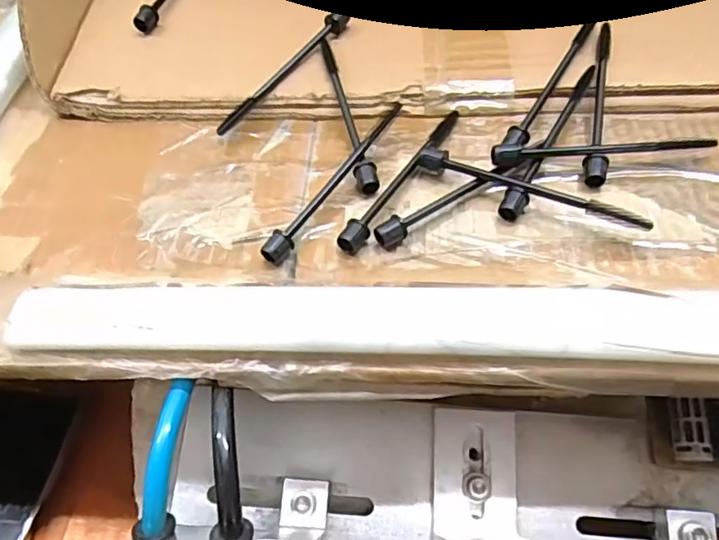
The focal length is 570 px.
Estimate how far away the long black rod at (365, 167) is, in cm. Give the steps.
Opposite edges: (327, 38), (367, 195)
Real size ≈ 7.9 cm
Size in the image = sqrt((367 - 327)^2 + (195 - 38)^2) = 162 px
Depth = focal length * real size / size in the image = 570 * 7.9 / 162 = 27.8 cm
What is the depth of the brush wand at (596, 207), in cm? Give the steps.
Opposite edges: (418, 156), (650, 221)
Real size ≈ 10.4 cm
Size in the image = sqrt((650 - 418)^2 + (221 - 156)^2) = 241 px
Depth = focal length * real size / size in the image = 570 * 10.4 / 241 = 24.6 cm
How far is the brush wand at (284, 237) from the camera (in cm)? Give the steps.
Opposite edges: (396, 102), (270, 263)
Real size ≈ 9.2 cm
Size in the image = sqrt((396 - 270)^2 + (263 - 102)^2) = 204 px
Depth = focal length * real size / size in the image = 570 * 9.2 / 204 = 25.7 cm
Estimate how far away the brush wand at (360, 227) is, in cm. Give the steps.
Opposite edges: (453, 110), (344, 252)
Real size ≈ 8.2 cm
Size in the image = sqrt((453 - 344)^2 + (252 - 110)^2) = 179 px
Depth = focal length * real size / size in the image = 570 * 8.2 / 179 = 26.1 cm
